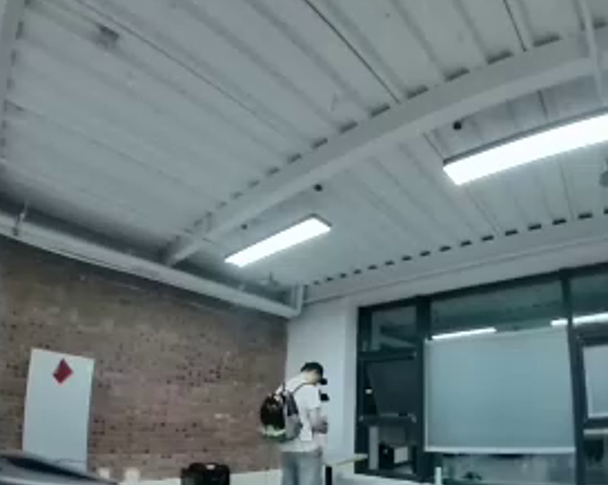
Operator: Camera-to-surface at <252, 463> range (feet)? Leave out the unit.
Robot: 12.1
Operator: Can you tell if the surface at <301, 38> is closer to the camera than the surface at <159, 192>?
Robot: yes
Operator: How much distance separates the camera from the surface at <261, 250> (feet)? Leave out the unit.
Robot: 9.3
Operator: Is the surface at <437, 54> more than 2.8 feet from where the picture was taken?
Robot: yes
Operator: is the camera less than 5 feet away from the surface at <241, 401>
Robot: no
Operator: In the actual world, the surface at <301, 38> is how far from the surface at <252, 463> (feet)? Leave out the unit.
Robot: 14.0
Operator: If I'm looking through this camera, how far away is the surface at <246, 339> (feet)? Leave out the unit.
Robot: 14.0
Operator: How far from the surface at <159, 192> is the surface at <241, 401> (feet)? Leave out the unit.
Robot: 8.5
